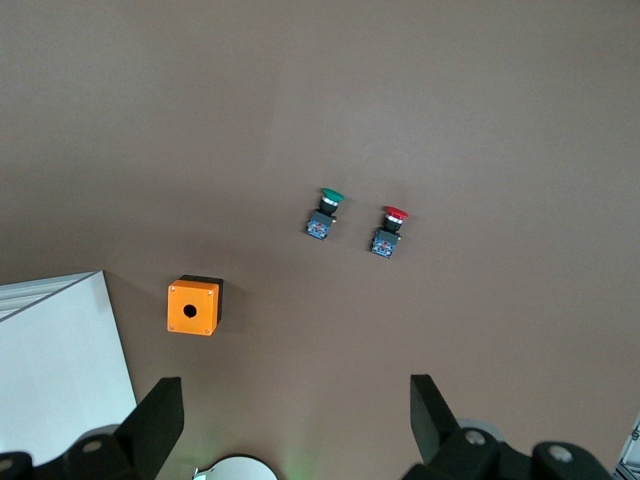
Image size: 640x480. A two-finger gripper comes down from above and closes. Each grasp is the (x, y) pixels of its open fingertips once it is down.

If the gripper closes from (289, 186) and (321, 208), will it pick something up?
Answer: No

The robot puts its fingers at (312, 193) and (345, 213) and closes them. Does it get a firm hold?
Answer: Yes

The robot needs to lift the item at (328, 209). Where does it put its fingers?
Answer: [[310, 206], [341, 220]]

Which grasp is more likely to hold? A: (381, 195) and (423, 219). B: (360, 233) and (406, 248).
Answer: B

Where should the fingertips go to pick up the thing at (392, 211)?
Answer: [[372, 223], [403, 238]]

